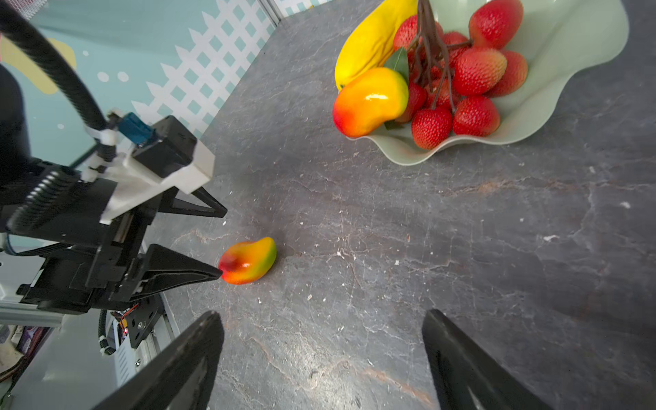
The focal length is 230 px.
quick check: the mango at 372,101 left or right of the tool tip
Right.
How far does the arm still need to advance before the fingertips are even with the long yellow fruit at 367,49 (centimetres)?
22.4 cm.
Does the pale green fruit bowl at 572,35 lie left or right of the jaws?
Right.
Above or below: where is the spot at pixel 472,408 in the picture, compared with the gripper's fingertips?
Below.
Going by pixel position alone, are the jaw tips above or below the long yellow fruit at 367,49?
Below.
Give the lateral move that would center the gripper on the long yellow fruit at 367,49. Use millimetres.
46 mm to the right.
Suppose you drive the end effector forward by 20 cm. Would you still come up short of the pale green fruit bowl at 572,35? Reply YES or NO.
NO.
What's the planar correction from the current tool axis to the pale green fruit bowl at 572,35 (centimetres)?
19.7 cm to the right / 11.5 cm up.
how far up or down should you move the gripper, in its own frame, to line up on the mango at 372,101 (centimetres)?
6.9 cm up.
